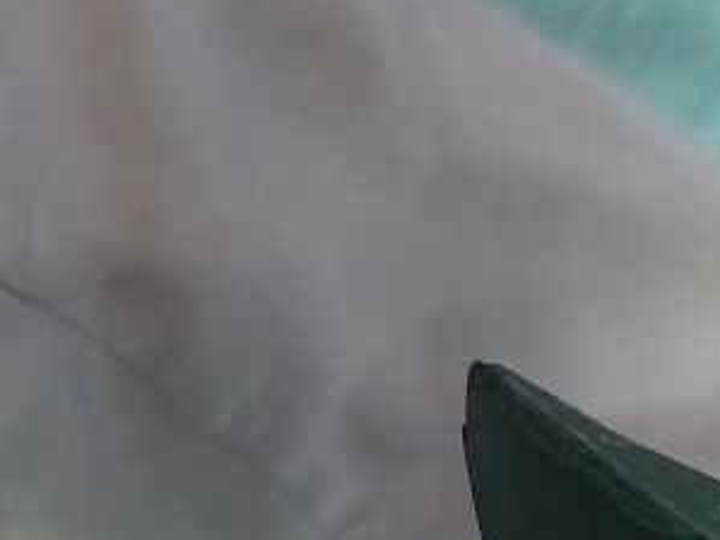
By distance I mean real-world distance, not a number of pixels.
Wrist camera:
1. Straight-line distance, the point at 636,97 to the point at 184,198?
About 8.6 centimeters apart.
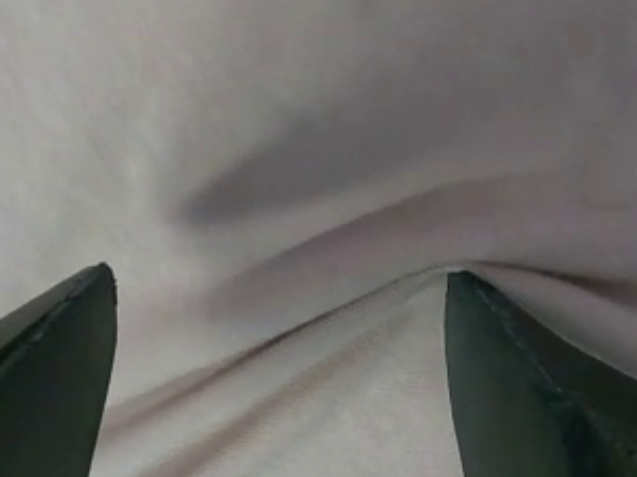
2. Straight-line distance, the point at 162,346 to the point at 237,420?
About 2.3 centimeters apart.
